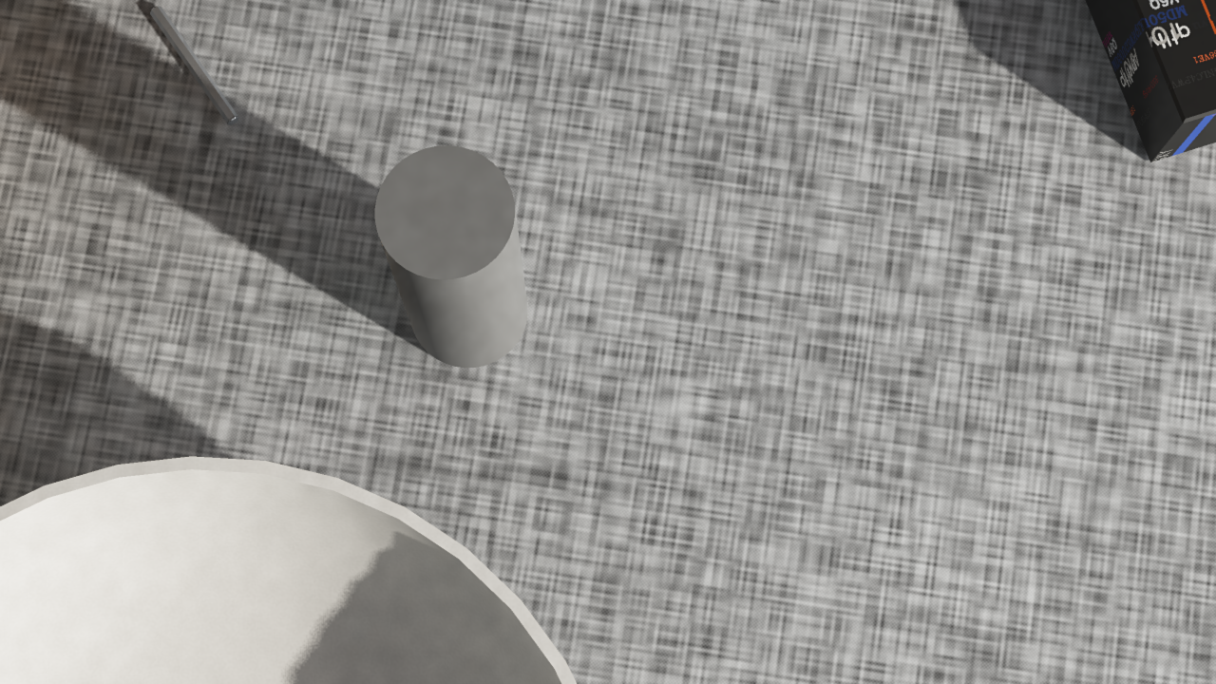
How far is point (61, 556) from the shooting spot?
48.3cm

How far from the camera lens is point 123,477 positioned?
46.4cm

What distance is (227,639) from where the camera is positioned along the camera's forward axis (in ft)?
1.643

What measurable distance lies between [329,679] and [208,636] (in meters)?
0.031

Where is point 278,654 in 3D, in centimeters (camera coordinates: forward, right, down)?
(50.1, -8.1, 7.6)

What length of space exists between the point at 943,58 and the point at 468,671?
0.676 ft

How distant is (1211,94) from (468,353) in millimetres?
196

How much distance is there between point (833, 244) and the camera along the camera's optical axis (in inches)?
21.04

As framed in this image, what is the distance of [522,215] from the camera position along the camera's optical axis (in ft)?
1.758

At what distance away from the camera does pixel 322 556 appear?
19.24 inches

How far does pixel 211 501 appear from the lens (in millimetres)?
480

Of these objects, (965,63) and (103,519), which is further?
(965,63)

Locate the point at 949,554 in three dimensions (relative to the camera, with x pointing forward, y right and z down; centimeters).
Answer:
(51.6, 8.6, 5.4)

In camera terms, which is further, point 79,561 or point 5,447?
point 5,447

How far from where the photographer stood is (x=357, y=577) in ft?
1.605

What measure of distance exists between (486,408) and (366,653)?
0.070 m

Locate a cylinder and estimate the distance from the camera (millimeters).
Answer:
(454, 254), 444 millimeters
